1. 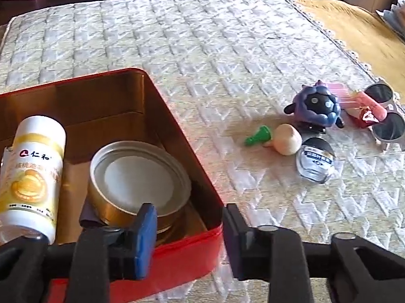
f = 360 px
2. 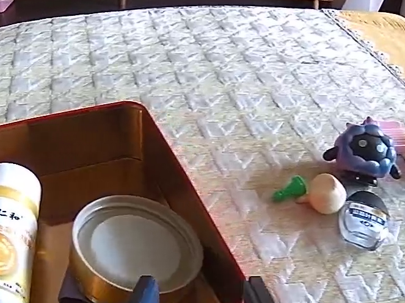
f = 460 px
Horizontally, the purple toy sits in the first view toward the right.
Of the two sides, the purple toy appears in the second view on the right.
